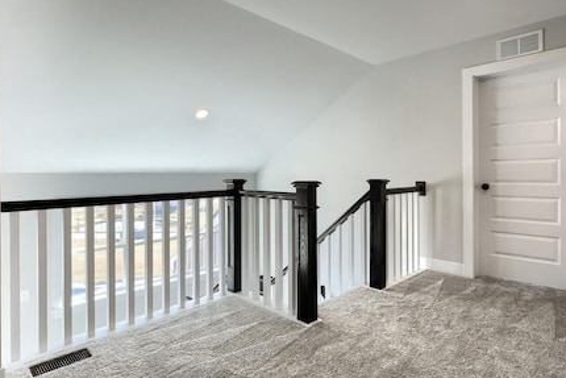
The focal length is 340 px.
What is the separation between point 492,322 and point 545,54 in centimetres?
228

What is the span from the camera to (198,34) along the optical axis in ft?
9.66

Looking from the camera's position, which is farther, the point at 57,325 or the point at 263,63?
the point at 57,325

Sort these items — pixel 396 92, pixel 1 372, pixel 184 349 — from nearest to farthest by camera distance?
pixel 1 372, pixel 184 349, pixel 396 92

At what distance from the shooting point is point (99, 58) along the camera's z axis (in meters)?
2.81

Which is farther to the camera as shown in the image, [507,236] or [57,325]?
[57,325]

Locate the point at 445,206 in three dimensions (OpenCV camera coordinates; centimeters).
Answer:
(168, 17, 357)

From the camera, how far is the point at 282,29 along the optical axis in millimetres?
3205

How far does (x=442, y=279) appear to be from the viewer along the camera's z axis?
337 centimetres

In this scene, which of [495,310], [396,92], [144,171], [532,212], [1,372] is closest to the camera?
[1,372]

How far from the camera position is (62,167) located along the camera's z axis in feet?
14.0

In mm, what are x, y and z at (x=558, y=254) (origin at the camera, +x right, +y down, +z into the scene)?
(2422, 573, 3069)

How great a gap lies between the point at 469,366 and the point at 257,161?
14.1 feet

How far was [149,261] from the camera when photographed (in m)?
2.34

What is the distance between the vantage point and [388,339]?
2.18 metres

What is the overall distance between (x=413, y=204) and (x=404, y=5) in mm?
1953

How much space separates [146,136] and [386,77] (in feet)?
9.79

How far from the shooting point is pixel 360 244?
13.0ft

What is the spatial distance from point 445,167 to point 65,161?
4.41m

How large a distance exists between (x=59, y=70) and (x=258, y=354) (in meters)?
2.72

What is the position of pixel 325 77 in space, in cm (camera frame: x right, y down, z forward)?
(51, -137, 409)

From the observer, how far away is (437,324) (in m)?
2.39

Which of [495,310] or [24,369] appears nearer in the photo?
[24,369]
